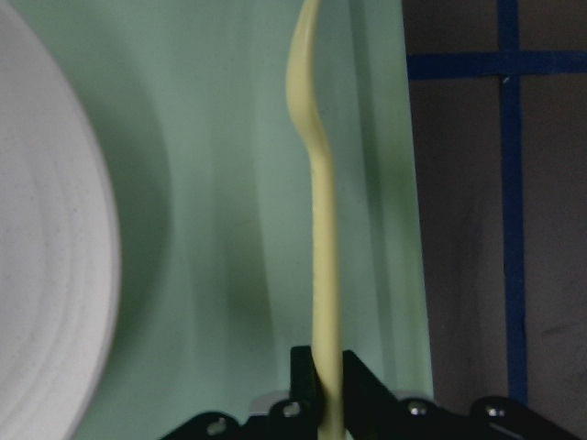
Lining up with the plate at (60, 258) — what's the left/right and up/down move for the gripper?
Left: 0.087 m and up: 0.048 m.
